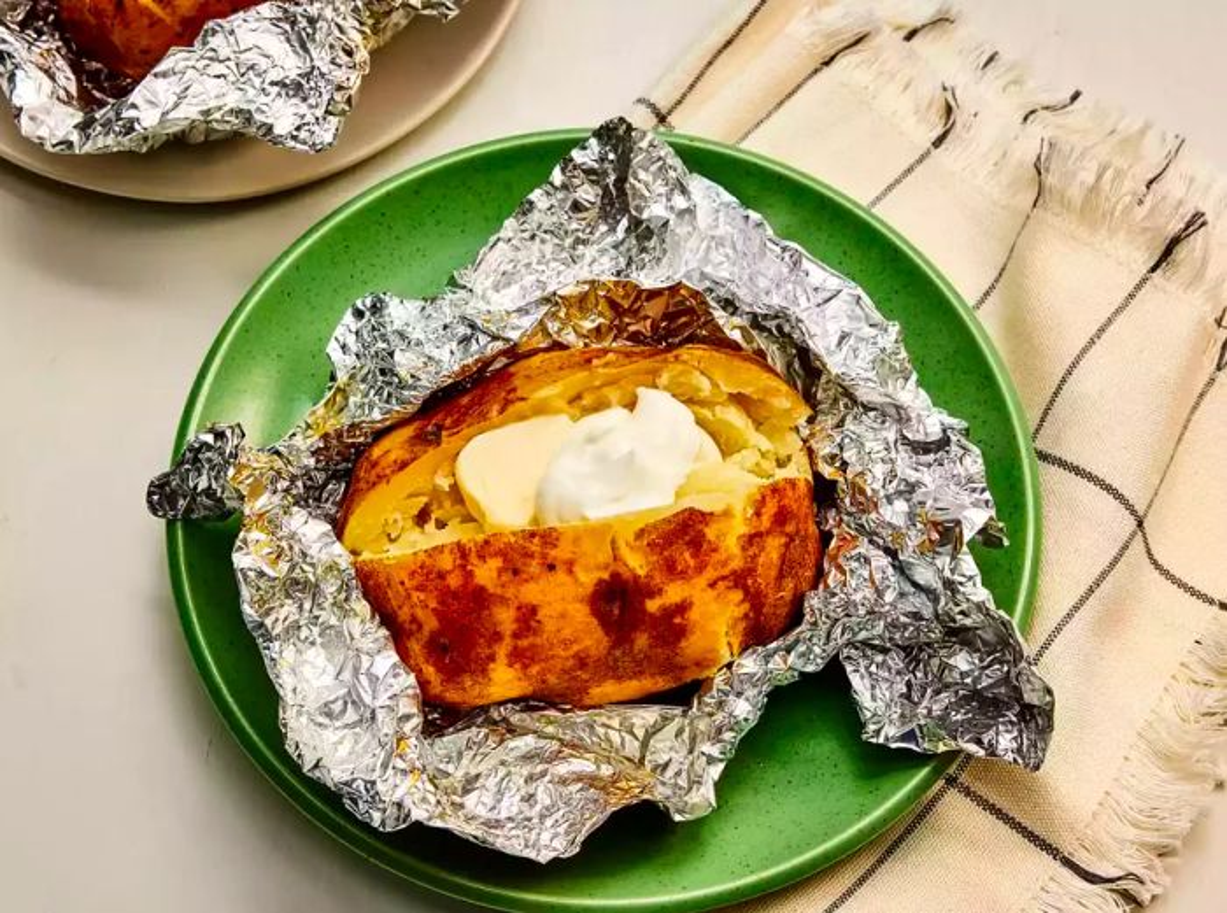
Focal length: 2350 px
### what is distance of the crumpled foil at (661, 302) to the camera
62.3 cm

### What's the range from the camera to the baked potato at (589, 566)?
58.5 cm

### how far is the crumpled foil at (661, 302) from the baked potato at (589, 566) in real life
8.0 cm

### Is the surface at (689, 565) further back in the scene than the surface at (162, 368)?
nope

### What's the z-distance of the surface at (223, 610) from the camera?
62.7 cm

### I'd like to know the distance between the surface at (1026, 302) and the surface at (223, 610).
24.4 cm

